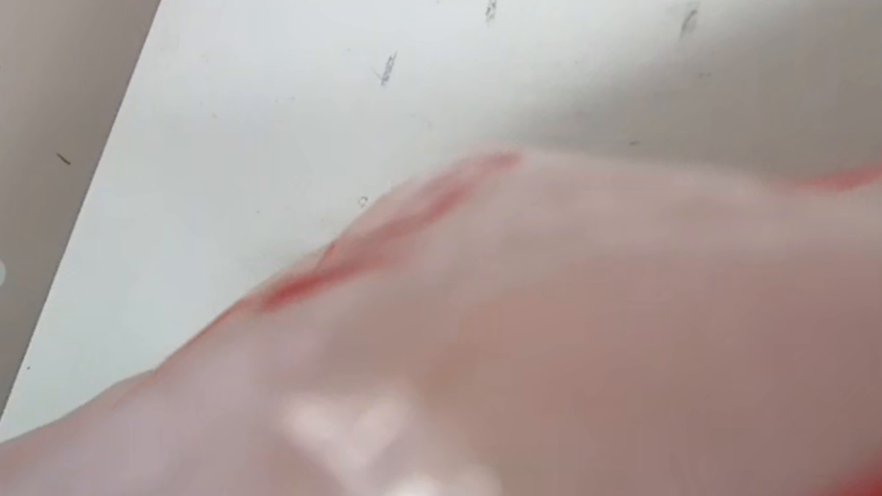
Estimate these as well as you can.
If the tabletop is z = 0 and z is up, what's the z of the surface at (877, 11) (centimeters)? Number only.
0.0

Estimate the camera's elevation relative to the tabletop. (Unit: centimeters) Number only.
13.5

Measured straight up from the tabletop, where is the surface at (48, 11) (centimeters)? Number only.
2.6

